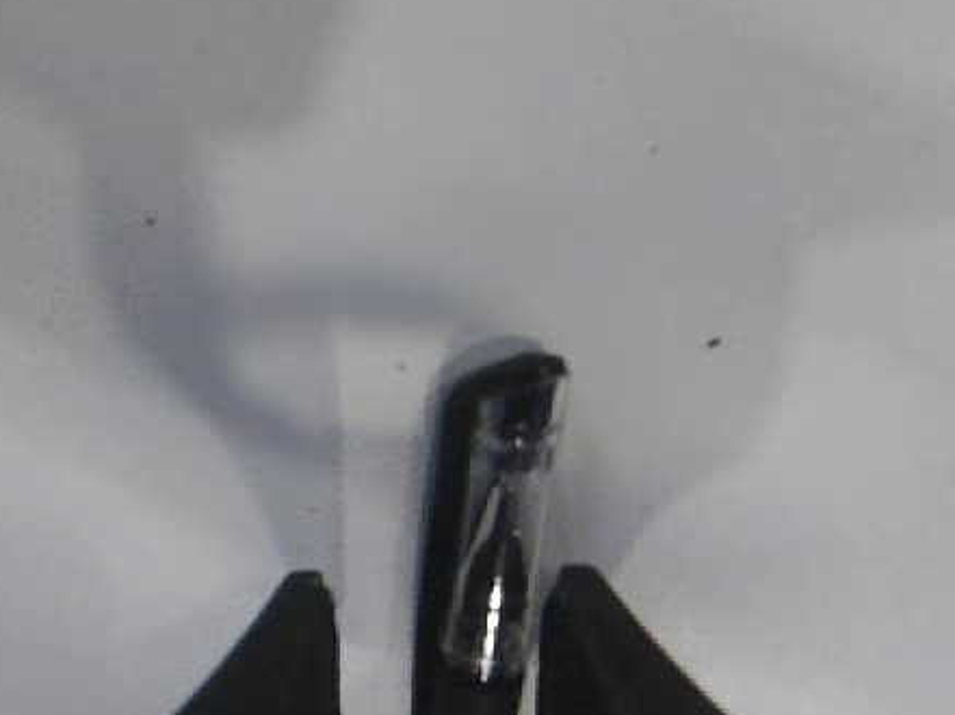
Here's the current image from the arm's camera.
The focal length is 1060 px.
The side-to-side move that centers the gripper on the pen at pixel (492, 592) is 0.7 centimeters right.
